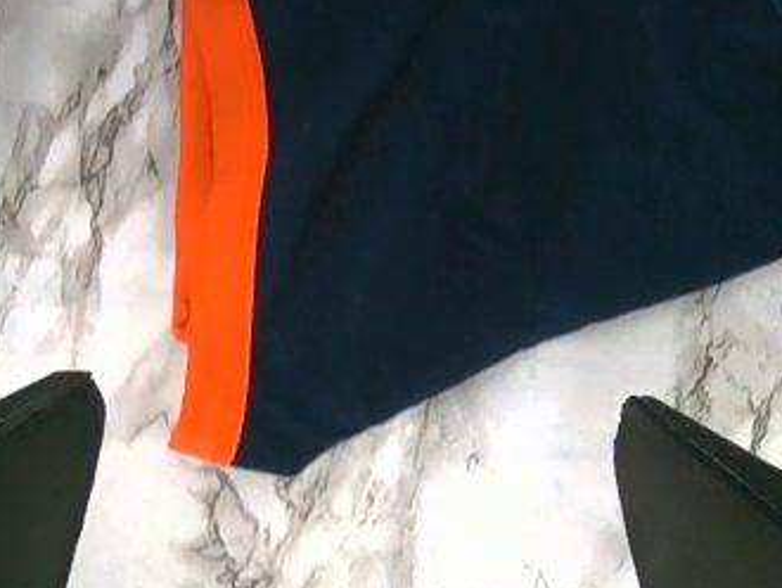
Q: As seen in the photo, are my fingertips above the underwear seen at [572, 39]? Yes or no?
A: No
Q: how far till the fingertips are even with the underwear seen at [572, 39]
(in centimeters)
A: 15.0 centimeters
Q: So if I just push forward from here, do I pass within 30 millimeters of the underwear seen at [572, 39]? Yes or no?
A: No
